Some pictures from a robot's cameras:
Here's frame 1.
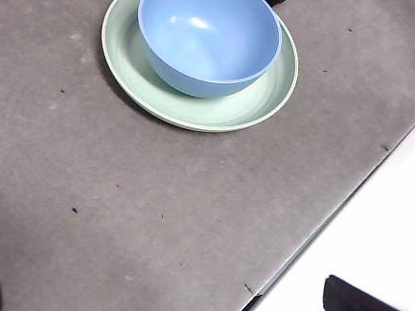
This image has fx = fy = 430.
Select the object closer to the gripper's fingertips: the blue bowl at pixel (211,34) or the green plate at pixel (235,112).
green plate
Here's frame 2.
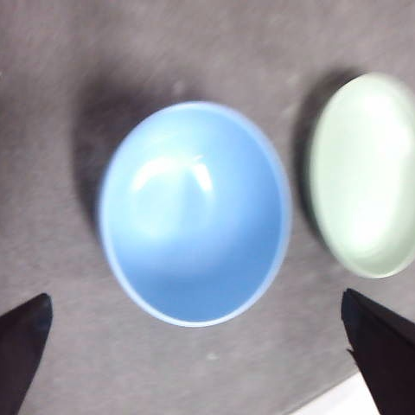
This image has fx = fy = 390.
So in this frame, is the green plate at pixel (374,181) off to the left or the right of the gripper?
right
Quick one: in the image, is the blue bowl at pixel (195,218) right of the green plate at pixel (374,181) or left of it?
left
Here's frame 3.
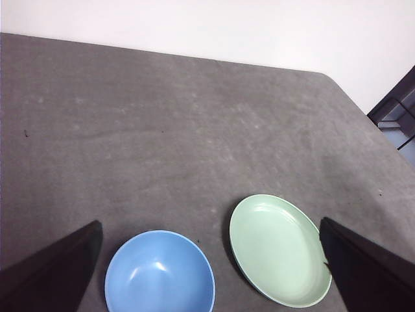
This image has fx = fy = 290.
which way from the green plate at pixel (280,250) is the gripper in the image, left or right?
left
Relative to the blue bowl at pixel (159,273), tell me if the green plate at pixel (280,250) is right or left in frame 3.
right
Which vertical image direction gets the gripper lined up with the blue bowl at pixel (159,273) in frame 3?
down
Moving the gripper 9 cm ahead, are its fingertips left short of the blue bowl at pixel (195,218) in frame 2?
yes
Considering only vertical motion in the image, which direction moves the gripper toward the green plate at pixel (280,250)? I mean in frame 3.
down
